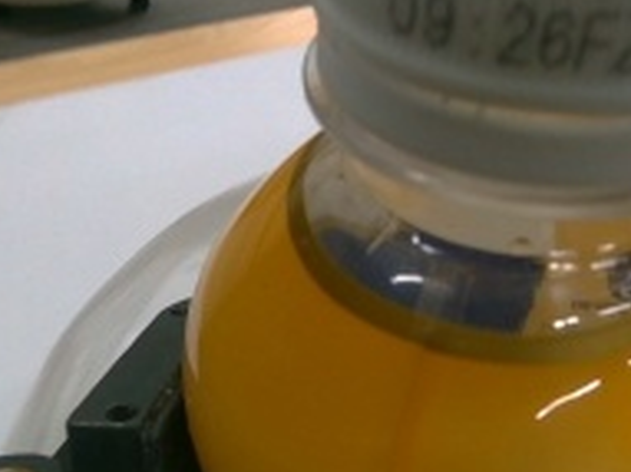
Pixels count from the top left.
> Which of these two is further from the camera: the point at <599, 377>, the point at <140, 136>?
the point at <140, 136>
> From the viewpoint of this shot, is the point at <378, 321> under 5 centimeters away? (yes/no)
no
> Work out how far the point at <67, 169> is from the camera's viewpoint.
36.1 centimeters
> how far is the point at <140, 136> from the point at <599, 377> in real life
34.6 centimeters
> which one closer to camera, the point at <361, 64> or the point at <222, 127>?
the point at <361, 64>
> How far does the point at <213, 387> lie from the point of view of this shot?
7.3 centimeters
